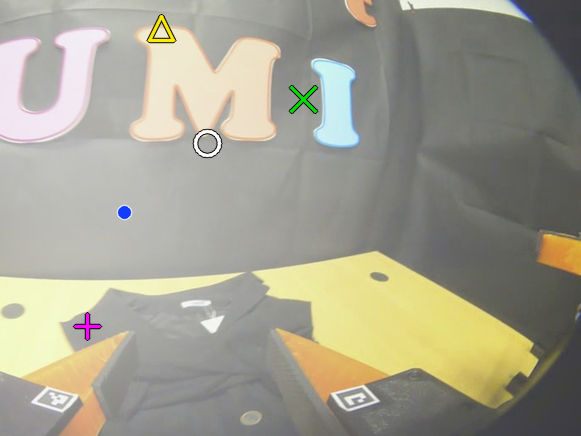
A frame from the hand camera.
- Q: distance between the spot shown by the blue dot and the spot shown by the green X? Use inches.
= 20
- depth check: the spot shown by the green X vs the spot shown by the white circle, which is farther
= spot shown by the green X
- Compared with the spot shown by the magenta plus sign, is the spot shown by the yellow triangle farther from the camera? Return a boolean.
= true
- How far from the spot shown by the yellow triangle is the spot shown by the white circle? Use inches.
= 12
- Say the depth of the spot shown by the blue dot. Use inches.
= 18
